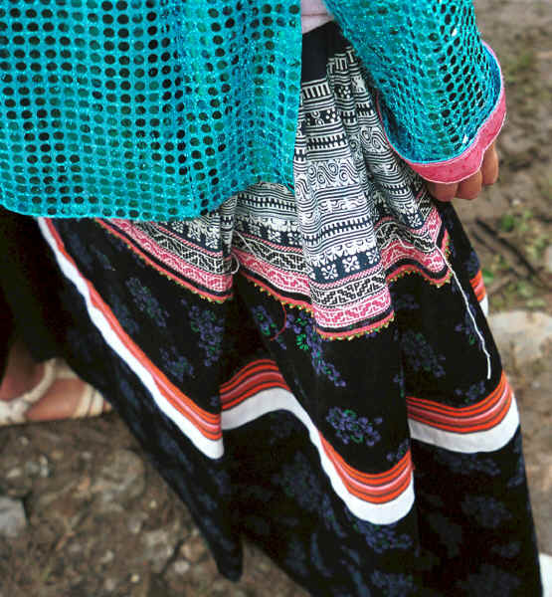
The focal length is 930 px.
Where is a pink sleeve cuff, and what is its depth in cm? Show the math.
Pixel: (469, 152)
Opposite edges: (434, 181), (505, 98)
Size in pixels = √((505 - 434)² + (181 - 98)²) = 109 px
True size ≈ 12.0 cm
Distance = focal length × true size / size in pixels = 930 × 12.0 / 109 = 102.4 cm
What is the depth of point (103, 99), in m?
0.967
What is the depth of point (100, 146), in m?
0.998
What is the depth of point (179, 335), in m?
1.212
